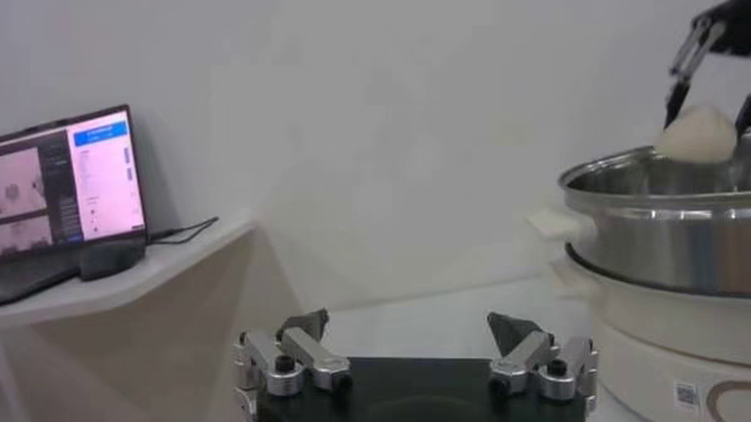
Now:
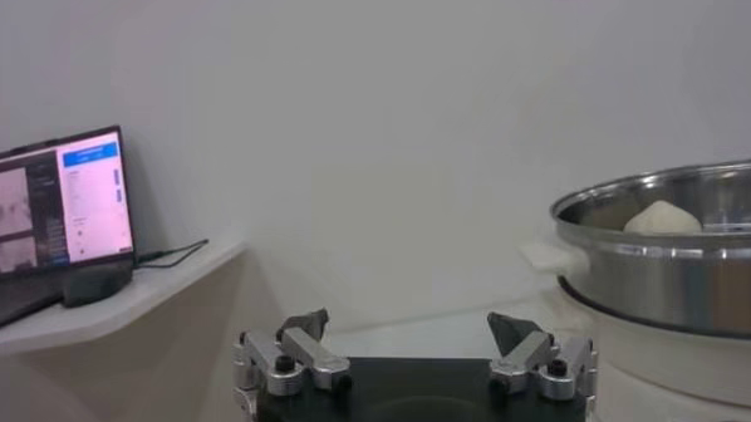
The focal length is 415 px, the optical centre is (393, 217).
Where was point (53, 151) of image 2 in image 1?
[64, 131]
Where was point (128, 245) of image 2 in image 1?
[140, 223]
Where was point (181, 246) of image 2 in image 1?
[192, 224]
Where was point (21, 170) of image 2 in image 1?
[34, 150]
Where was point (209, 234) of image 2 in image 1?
[219, 211]
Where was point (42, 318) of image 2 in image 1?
[60, 291]
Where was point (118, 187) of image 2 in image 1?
[129, 166]
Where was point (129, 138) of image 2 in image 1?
[138, 117]
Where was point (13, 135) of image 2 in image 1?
[24, 115]
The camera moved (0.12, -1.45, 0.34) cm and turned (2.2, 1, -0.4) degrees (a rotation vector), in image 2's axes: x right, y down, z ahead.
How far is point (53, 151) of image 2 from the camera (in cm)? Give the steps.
Same point in image 1: (64, 131)
Lens distortion: small
Without the rotation = (64, 131) rotated by (-2.2, -1, 0.4) degrees = (55, 144)
Shift in y = 144 - 151 = -7 px, too small to triangulate
Depth ≈ 75.0 cm
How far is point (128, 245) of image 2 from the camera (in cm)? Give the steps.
Same point in image 1: (140, 223)
Lens distortion: small
Without the rotation = (140, 223) rotated by (-2.2, -1, 0.4) degrees = (130, 237)
Shift in y = 237 - 245 = -8 px, too small to triangulate
Depth ≈ 72.5 cm
